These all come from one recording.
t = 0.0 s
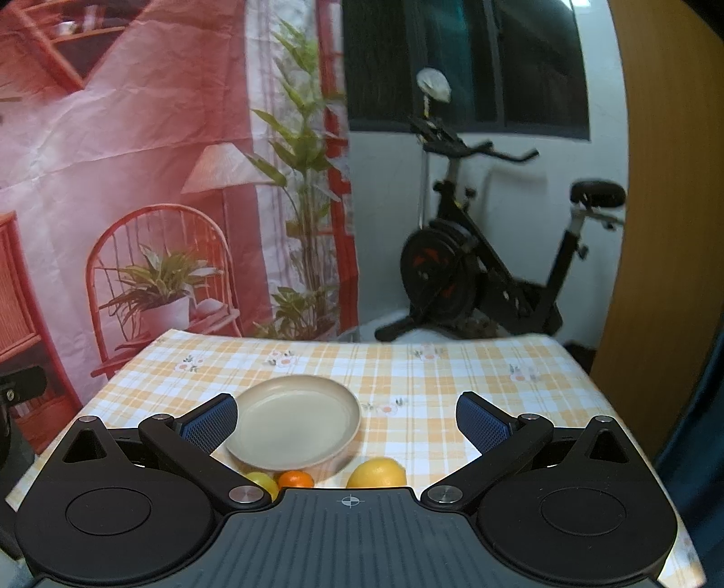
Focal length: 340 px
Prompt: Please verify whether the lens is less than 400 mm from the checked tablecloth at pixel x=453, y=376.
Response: No

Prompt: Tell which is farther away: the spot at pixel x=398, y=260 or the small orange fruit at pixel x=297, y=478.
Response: The spot at pixel x=398, y=260

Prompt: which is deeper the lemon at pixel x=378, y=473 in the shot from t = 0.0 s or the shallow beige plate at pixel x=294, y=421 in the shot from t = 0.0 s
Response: The shallow beige plate

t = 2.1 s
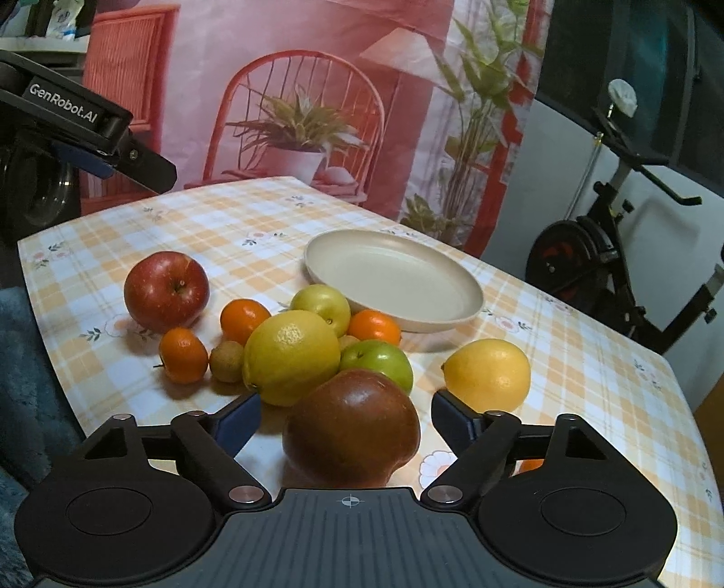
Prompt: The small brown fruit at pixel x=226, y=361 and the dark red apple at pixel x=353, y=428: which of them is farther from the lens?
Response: The small brown fruit

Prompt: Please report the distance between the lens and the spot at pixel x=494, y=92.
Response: About 774 mm

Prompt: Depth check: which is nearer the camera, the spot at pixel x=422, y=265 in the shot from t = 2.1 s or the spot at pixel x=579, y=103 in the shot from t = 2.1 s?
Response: The spot at pixel x=422, y=265 in the shot from t = 2.1 s

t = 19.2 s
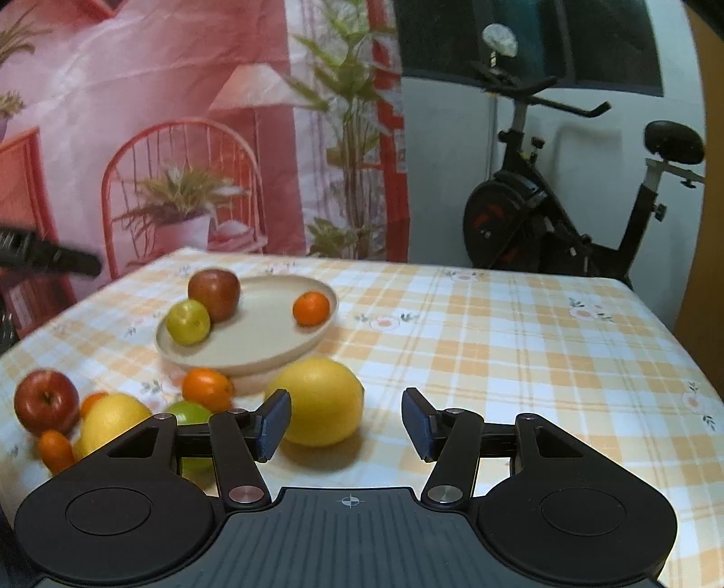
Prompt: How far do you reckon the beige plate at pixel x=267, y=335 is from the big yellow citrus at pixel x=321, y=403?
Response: About 169 mm

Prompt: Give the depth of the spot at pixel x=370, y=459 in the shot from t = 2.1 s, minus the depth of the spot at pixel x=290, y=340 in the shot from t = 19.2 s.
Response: -211 mm

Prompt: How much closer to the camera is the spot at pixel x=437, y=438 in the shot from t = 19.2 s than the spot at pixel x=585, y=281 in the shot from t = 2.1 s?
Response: 1002 mm

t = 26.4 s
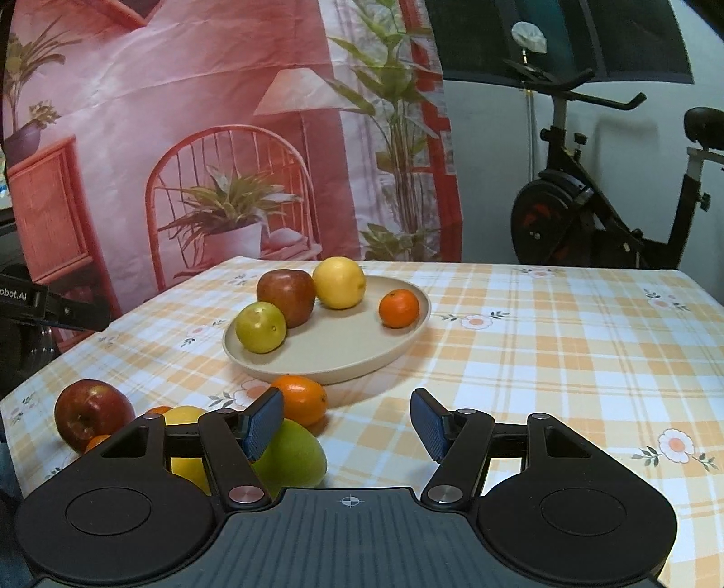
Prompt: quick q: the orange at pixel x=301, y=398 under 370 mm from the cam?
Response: Yes

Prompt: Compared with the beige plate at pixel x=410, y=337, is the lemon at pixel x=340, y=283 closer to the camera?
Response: No

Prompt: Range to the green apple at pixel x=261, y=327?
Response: About 295 mm

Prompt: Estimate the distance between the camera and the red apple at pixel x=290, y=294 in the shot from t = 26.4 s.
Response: About 325 mm

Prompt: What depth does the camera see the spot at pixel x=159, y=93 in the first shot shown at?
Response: About 596 mm

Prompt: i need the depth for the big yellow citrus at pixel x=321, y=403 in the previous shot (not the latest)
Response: About 187 mm

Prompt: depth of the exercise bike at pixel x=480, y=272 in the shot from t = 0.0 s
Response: About 1364 mm

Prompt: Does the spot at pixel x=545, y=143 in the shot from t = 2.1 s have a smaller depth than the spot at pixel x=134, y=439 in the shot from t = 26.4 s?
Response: No

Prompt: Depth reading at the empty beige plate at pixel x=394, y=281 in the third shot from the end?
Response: About 374 mm

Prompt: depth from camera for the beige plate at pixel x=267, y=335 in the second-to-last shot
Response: About 339 mm

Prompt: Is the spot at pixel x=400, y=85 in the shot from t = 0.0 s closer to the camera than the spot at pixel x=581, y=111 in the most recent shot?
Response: No

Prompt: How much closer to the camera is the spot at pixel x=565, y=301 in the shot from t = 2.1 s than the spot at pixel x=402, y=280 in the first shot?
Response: 541 mm

